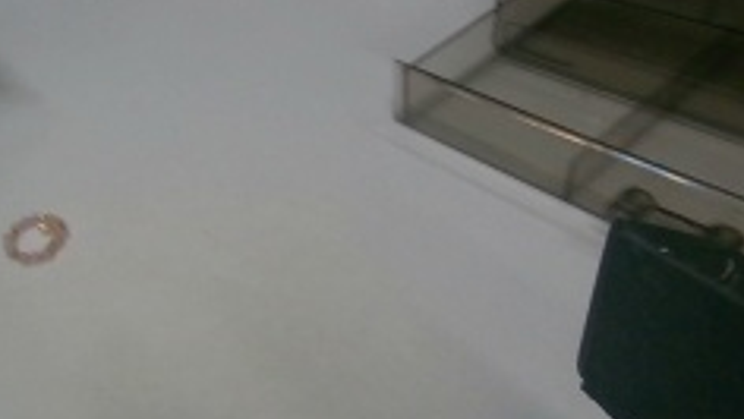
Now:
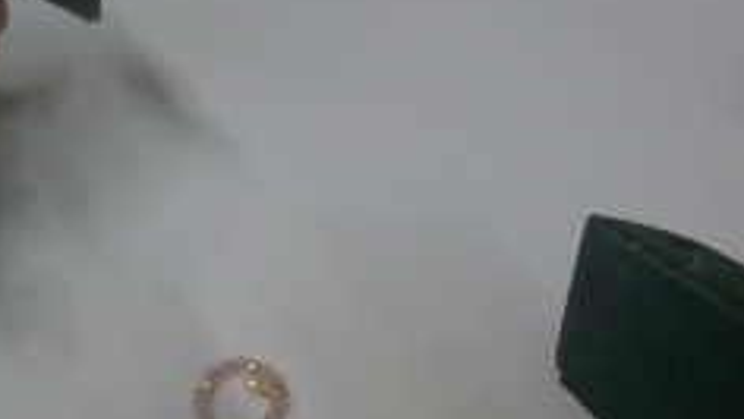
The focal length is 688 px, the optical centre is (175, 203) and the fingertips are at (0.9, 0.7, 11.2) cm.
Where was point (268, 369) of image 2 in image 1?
[54, 217]
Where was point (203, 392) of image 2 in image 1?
[9, 235]
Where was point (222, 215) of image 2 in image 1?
[30, 140]
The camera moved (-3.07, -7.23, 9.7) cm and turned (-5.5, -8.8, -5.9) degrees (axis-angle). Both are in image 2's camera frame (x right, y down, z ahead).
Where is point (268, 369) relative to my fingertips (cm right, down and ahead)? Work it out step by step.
Match in image 1: (54, 217)
Lens distortion: small
Corrected for the turn = (54, 217) rotated by (5.5, 8.8, 5.9) degrees = (163, 144)
Disparity in y = 144 - 369 = -225 px
Pixels from centre = 144 - 203 = -59 px
Depth = (focal length * move down - pixels from centre * move ahead) / disparity = (688 * (-7.23) - (-59) * 9.7) / (-225) = (-4974.24 - (-572.3)) / (-225) = -4401.94 / (-225) = 19.6 cm
Right of the camera = (x - centre x) * depth / focal length = (268 - 175) * 19.6 / 688 = 2.6 cm
Down from the camera = (y - centre y) * depth / focal length = (369 - 203) * 19.6 / 688 = 4.7 cm
From the fingertips = (right, down, depth) - fingertips = (2.6, 4.7, 19.6) - (0.9, 0.7, 11.2) = (1.7, 4.0, 8.4) cm
Would the fingertips close on that exact spot? no
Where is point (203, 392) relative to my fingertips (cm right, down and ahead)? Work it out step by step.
Match in image 1: (9, 235)
Lens distortion: small
Corrected for the turn = (9, 235) rotated by (5.5, 8.8, 5.9) degrees = (118, 157)
Disparity in y = 157 - 392 = -235 px
Pixels from centre = 157 - 203 = -46 px
Depth = (focal length * move down - pixels from centre * move ahead) / disparity = (688 * (-7.23) - (-46) * 9.7) / (-235) = (-4974.24 - (-446.2)) / (-235) = -4528.04 / (-235) = 19.3 cm
Right of the camera = (x - centre x) * depth / focal length = (203 - 175) * 19.3 / 688 = 0.8 cm
Down from the camera = (y - centre y) * depth / focal length = (392 - 203) * 19.3 / 688 = 5.3 cm
From the fingertips = (right, down, depth) - fingertips = (0.8, 5.3, 19.3) - (0.9, 0.7, 11.2) = (-0.1, 4.6, 8.1) cm
Would the fingertips close on that exact spot? no
